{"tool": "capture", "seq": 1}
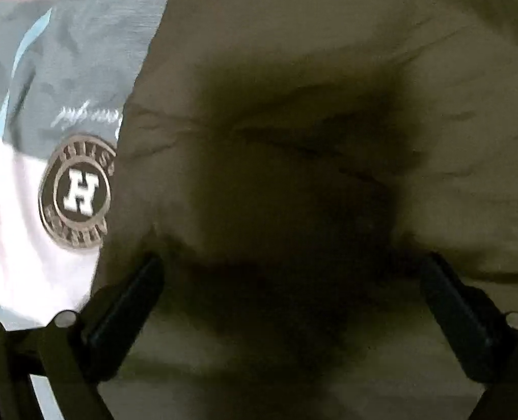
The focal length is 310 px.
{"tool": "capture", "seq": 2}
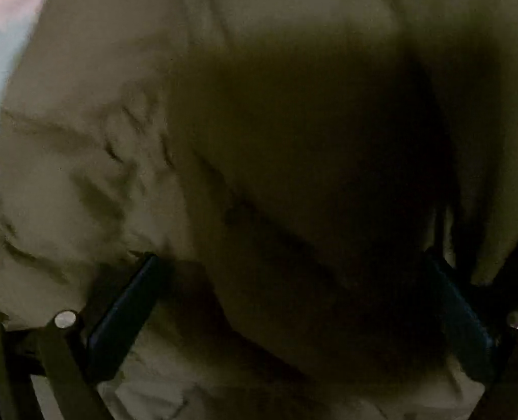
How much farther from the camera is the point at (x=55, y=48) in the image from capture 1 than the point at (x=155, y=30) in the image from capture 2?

43 millimeters

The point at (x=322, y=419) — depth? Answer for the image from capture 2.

143 millimeters

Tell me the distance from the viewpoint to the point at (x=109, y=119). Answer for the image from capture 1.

193 millimeters

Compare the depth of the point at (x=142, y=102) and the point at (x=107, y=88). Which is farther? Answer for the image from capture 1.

the point at (x=107, y=88)

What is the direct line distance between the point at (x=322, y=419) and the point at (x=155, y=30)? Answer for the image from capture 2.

240 millimeters

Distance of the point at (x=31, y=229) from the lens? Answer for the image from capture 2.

144 millimeters

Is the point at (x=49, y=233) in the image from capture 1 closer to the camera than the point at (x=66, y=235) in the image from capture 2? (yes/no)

no

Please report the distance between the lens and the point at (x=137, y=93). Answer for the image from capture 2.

151 millimeters

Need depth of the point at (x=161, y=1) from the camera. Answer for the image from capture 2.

157 millimeters

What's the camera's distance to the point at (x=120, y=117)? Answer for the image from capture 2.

150 millimeters

